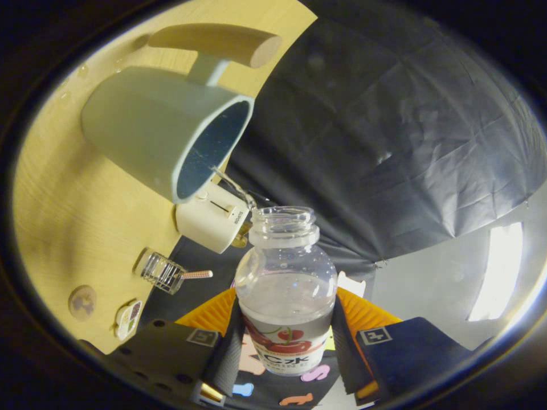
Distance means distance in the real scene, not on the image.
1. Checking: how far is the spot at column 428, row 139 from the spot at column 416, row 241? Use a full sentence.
The actual distance between the spot at column 428, row 139 and the spot at column 416, row 241 is close to 84.0 cm.
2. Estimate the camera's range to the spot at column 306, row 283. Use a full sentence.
The camera is separated from the spot at column 306, row 283 by 9.0 cm.
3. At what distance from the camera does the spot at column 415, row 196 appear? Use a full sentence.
In this image, the depth of the spot at column 415, row 196 is roughly 73.9 cm.
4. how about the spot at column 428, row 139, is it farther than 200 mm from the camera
yes
